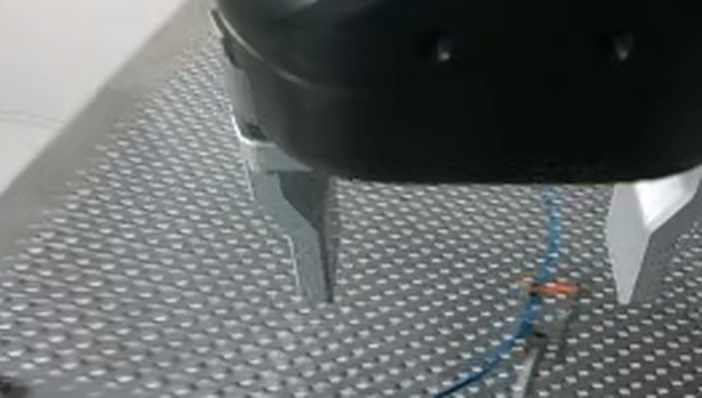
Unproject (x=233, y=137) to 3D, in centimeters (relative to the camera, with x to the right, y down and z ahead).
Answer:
(-11.5, -6.0, 81.5)

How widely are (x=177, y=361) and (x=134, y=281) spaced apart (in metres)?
0.093

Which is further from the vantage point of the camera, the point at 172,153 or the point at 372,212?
the point at 172,153

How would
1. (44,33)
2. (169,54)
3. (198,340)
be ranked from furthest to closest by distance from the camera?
(44,33) > (169,54) > (198,340)

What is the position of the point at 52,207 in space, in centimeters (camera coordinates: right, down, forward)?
(-25.3, 0.8, 71.5)

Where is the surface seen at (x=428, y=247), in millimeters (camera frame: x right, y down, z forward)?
(68, 42, 705)

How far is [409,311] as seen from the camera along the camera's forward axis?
2.103 ft

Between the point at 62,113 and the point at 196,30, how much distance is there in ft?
3.573

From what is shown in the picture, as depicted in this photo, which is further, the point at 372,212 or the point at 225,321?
the point at 372,212

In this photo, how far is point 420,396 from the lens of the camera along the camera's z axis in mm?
573

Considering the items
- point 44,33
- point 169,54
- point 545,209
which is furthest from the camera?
point 44,33

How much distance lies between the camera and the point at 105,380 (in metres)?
0.572

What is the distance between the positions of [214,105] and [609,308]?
449mm

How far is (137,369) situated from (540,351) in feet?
0.953

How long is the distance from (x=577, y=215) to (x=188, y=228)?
35.6cm

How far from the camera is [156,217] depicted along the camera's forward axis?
0.713m

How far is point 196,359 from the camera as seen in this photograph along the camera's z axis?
59.2 centimetres

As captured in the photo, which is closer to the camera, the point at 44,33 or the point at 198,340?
the point at 198,340

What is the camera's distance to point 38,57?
1.869 m

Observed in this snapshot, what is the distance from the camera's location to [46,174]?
0.749 meters

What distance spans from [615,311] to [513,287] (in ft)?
0.281

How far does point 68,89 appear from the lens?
1907mm

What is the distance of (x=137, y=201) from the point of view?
728 millimetres
